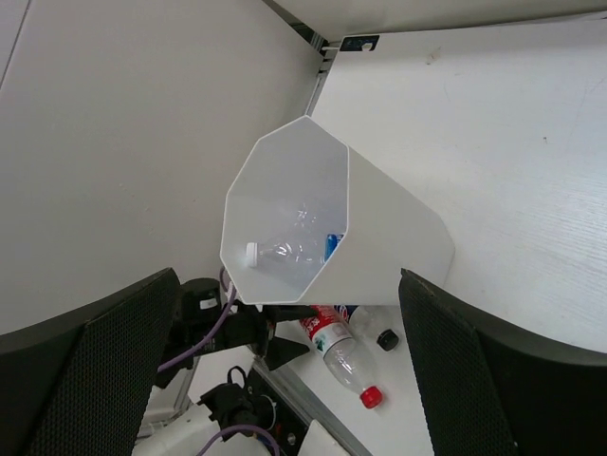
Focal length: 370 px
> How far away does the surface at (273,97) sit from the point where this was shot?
approximately 896 millimeters
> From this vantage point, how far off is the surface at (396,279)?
approximately 448 millimeters
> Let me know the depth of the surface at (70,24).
approximately 612 millimeters
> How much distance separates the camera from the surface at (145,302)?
approximately 120 millimeters
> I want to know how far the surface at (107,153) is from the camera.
approximately 708 millimeters
